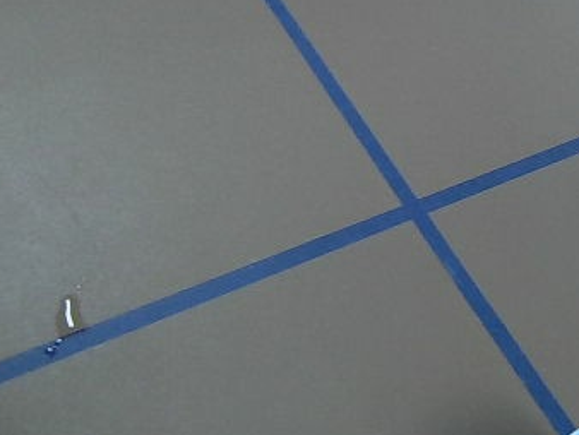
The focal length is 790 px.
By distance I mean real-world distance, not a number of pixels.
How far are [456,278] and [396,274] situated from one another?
0.032 meters

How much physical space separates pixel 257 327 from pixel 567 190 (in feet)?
0.662

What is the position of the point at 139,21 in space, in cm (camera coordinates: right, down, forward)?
(-8.9, -11.9, 49.0)

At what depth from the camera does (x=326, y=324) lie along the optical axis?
38.4 centimetres

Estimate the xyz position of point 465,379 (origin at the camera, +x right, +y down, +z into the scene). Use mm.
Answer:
(84, 78, 373)

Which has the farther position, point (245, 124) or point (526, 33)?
point (526, 33)

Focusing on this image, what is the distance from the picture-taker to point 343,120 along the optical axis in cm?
46.2

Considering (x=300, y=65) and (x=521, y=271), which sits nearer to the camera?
(x=521, y=271)

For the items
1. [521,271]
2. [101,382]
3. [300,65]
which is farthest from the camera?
[300,65]

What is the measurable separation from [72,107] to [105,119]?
19 millimetres

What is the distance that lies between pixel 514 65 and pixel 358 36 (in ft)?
0.342

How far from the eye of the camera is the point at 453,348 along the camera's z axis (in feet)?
1.252

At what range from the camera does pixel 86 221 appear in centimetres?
40.5

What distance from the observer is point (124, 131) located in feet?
1.444

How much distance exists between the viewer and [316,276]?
398 millimetres

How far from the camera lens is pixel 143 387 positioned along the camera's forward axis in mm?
357

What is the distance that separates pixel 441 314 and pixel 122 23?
0.850 ft

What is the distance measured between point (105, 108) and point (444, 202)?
0.636 ft

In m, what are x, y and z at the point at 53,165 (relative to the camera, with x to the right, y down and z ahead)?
(-0.120, -0.027, 0.423)

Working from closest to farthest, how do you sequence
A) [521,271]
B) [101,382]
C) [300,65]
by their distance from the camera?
[101,382]
[521,271]
[300,65]

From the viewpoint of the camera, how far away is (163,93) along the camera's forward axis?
45.9 cm

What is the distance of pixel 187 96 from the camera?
46.0 centimetres

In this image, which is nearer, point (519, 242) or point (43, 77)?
point (519, 242)
